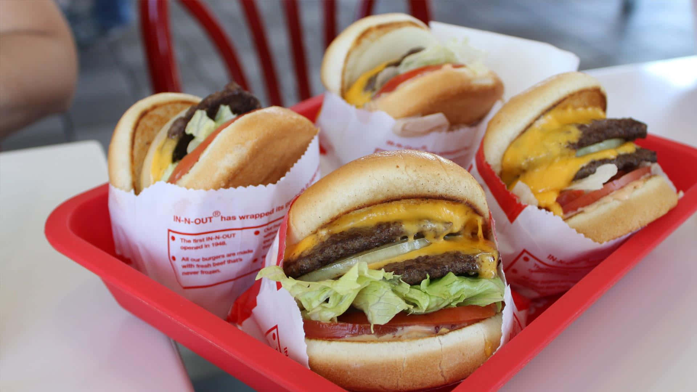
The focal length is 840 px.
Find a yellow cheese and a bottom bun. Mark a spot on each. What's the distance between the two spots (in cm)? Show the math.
Yellow cheese: at (415, 224), depth ≈ 42.5 cm
Bottom bun: at (406, 359), depth ≈ 40.4 cm
Gap across the image ≈ 6.5 cm
Depth gap = 42.5 - 40.4 = 2.1 cm
Distance = sqrt(gap across the image^2 + depth gap^2) = sqrt(6.5^2 + 2.1^2) = 6.8 cm
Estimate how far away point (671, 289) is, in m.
0.49
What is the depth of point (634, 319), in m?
0.47
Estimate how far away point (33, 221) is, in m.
0.55
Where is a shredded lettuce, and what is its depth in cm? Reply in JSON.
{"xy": [384, 293], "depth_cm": 40.7}
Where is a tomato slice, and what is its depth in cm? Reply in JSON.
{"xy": [398, 321], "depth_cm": 41.5}
